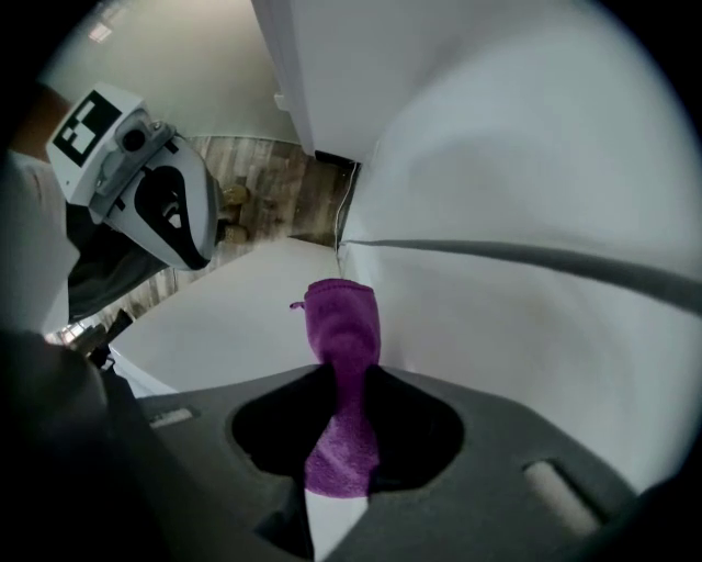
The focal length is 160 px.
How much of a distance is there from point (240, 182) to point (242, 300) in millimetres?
825

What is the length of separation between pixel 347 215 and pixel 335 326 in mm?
756

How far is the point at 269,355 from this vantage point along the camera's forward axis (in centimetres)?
16.0

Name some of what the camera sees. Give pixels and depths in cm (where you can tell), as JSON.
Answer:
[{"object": "water dispenser", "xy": [237, 324]}, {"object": "purple cloth", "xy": [344, 324], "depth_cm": 11.1}]

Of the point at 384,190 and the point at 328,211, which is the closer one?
the point at 384,190

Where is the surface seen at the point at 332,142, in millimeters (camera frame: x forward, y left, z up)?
(528, 77, 534)

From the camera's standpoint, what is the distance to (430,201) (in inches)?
6.18

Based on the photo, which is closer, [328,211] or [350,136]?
[350,136]

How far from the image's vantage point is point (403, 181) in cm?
22.9

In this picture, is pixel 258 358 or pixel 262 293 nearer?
pixel 258 358

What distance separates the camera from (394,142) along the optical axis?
29.2 centimetres

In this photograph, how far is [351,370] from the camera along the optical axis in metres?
0.098

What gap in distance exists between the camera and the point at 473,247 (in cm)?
10.0

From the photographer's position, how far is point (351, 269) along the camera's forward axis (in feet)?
1.374

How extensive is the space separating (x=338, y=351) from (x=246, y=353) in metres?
0.119

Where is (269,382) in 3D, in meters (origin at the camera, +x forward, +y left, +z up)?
(0.063, 0.037, -0.046)

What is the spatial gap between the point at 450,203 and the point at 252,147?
3.304ft

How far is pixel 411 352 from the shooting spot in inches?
5.35
